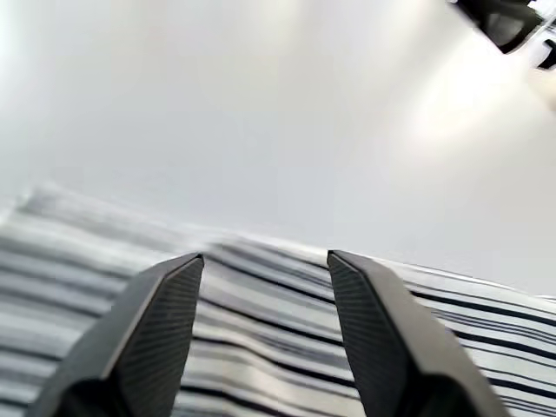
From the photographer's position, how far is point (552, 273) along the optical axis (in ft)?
0.676

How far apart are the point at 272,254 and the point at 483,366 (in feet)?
0.454

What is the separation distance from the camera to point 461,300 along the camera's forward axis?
0.172 meters

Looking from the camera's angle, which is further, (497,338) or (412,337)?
(497,338)

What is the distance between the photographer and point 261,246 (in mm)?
154

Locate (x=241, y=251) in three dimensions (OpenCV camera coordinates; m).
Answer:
(-0.019, 0.014, 0.150)

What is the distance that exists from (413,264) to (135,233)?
6.81 inches

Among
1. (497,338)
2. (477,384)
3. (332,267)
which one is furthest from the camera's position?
(497,338)

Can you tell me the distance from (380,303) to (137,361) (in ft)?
0.186

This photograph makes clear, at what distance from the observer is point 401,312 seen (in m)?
0.061

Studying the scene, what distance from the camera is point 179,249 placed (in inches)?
5.57

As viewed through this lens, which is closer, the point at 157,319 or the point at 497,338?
the point at 157,319

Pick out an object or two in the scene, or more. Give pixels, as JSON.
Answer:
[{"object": "T-shirt", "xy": [261, 366]}]

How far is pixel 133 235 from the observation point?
14.0 centimetres

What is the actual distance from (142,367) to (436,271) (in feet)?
0.601

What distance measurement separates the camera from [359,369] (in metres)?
0.075

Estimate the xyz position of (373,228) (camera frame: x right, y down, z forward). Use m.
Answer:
(0.069, 0.002, 0.185)

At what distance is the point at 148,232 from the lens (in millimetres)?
143
